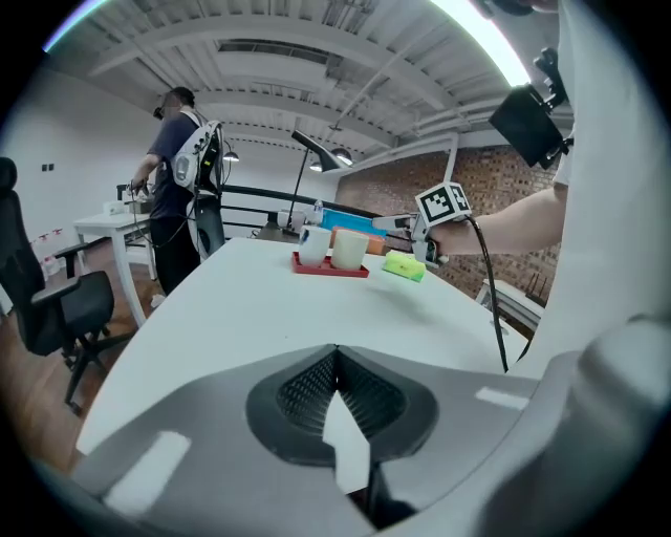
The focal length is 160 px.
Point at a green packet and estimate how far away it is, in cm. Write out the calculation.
Position in the image: (405, 265)
Opposite edges: (385, 258), (425, 272)
Size in pixels = √((425 − 385)² + (272 − 258)²) = 42 px
True size ≈ 14.1 cm
Depth = focal length × true size / size in pixels = 160 × 14.1 / 42 = 53.7 cm
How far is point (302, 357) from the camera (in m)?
0.085
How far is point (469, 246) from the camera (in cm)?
24.6
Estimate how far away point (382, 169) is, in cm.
347.6
